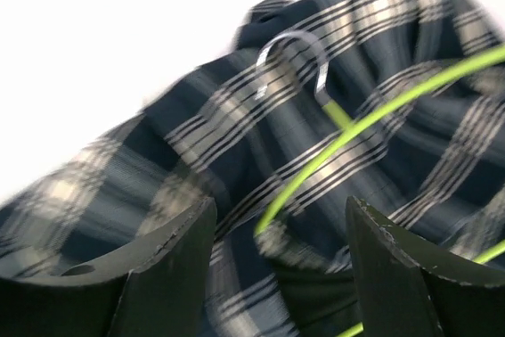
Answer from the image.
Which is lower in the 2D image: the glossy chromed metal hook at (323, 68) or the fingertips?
the fingertips
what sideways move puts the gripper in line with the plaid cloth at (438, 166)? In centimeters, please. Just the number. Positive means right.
12.6
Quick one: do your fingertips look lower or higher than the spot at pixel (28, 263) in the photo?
higher
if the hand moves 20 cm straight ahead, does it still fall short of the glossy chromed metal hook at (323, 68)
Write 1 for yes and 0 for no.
0
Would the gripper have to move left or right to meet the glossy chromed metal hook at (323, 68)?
right
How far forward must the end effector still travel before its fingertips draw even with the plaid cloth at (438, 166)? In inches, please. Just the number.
3.4
